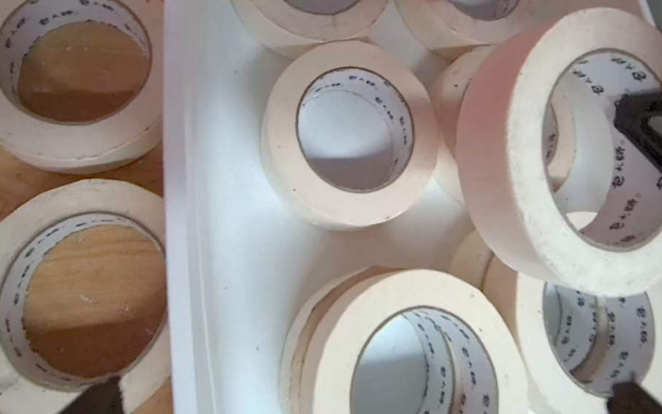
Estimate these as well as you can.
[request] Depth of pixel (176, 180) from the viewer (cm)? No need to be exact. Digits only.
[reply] 23
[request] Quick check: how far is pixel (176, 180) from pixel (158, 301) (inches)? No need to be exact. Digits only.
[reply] 4
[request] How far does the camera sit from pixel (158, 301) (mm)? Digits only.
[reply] 307
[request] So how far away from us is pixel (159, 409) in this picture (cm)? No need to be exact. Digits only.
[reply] 30
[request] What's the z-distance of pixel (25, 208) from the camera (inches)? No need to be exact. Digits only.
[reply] 10
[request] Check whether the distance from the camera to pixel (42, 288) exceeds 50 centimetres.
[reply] No.
